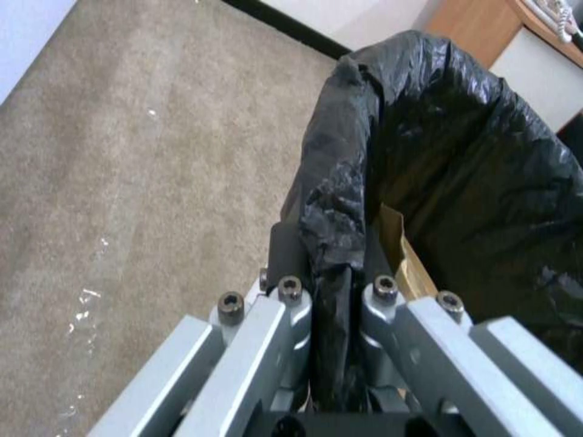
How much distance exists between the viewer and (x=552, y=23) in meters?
0.754

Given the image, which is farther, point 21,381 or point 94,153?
point 94,153

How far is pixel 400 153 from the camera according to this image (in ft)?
0.596

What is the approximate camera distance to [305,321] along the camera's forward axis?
94mm

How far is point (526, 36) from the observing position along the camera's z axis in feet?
2.385

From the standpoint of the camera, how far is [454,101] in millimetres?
164

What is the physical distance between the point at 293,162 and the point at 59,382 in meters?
0.583

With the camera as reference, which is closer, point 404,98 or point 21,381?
point 404,98

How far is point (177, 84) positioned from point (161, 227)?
1.073 ft

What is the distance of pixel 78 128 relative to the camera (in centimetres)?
58.8

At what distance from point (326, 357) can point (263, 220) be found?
0.581 metres

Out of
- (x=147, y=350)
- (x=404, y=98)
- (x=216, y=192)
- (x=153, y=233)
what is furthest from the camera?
(x=216, y=192)

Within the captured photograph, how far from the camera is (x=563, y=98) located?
33.30 inches

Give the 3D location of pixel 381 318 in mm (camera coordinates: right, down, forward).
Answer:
(27, 22, 89)

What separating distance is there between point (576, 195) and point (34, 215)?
0.667 metres

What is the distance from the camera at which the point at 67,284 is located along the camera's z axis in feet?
1.508

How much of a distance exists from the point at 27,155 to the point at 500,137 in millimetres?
691

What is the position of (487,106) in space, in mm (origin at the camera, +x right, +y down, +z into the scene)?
(110, -47, 165)

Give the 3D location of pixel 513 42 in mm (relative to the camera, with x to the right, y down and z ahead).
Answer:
(561, -332, 738)

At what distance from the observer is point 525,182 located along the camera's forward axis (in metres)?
0.182

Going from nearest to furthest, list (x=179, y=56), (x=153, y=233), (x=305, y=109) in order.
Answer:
(x=153, y=233) → (x=179, y=56) → (x=305, y=109)

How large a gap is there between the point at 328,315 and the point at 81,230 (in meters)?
0.550

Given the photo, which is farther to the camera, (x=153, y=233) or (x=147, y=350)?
(x=153, y=233)
